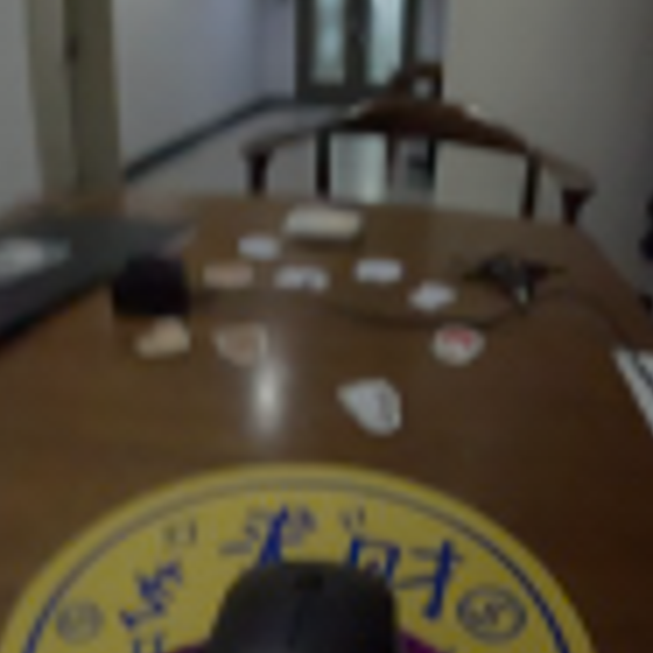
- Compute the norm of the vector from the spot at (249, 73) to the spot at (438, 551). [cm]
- 645.7 cm
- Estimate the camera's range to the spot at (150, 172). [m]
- 4.182 m
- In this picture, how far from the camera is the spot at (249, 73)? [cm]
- 602.1 cm
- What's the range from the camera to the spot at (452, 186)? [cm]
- 177.8 cm
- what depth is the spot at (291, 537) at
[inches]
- 9.7 in
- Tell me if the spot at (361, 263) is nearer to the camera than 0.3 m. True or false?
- False
